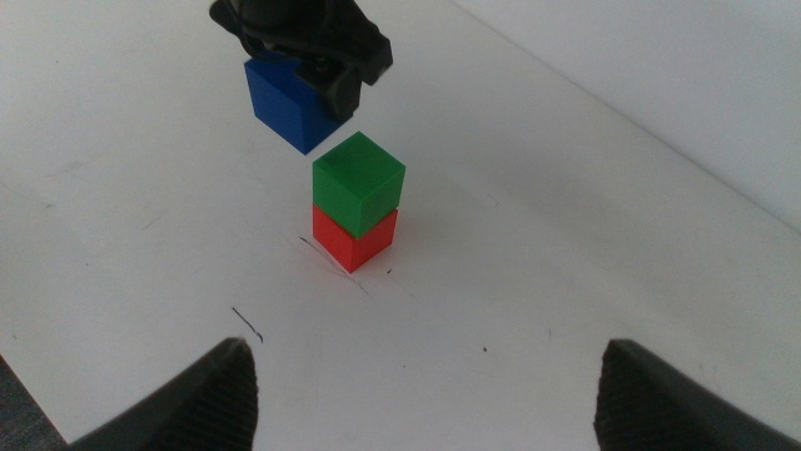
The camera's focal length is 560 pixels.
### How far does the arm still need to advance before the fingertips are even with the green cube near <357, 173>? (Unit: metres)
0.302

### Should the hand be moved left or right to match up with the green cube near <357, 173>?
left

